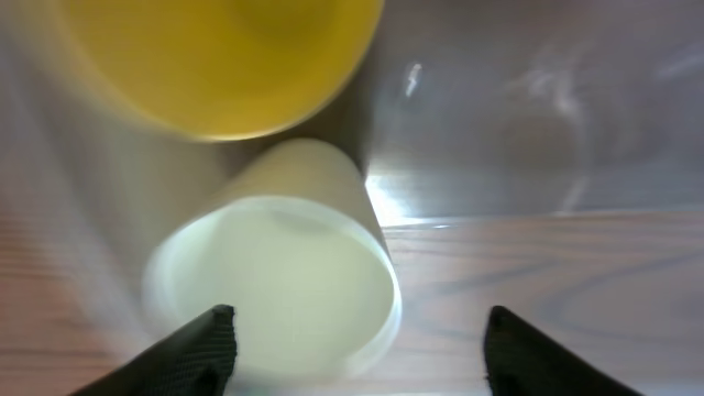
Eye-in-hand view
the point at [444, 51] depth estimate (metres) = 0.16
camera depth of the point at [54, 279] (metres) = 0.23
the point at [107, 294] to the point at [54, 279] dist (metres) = 0.03
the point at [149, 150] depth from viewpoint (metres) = 0.19
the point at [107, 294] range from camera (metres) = 0.24
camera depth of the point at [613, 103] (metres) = 0.17
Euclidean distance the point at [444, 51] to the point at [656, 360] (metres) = 0.28
